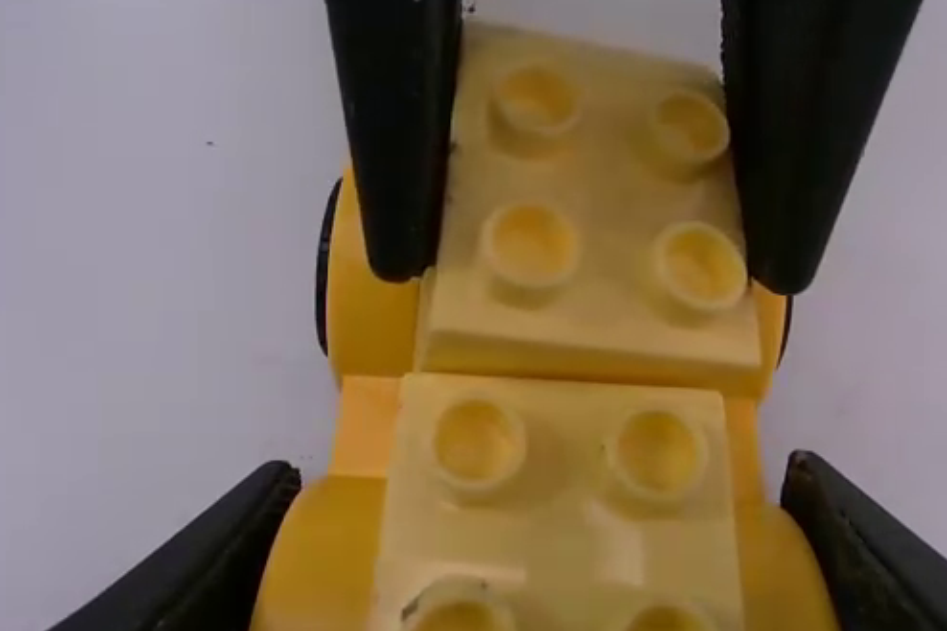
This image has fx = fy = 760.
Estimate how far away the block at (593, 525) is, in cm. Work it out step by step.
Real size ≈ 3.0 cm
Edges: (382, 525), (735, 525)
Size in pixels = 735 - 382 = 353 px
Depth = focal length * real size / size in pixels = 760 * 3.0 / 353 = 6.5 cm
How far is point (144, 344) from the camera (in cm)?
11.3
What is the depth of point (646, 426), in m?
0.068
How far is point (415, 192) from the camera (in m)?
0.068
